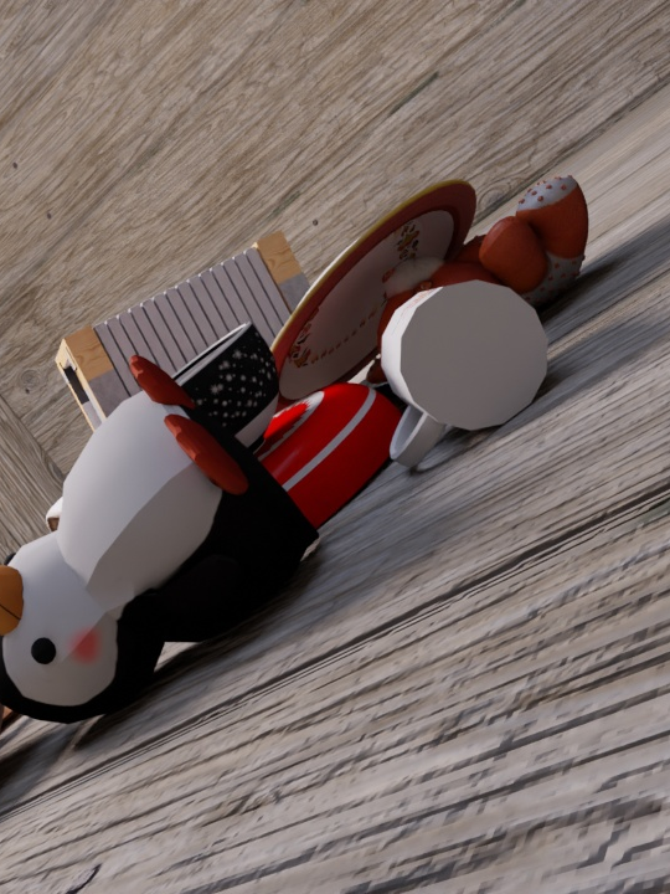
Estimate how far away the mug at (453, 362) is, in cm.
61.7
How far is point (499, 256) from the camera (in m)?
0.77
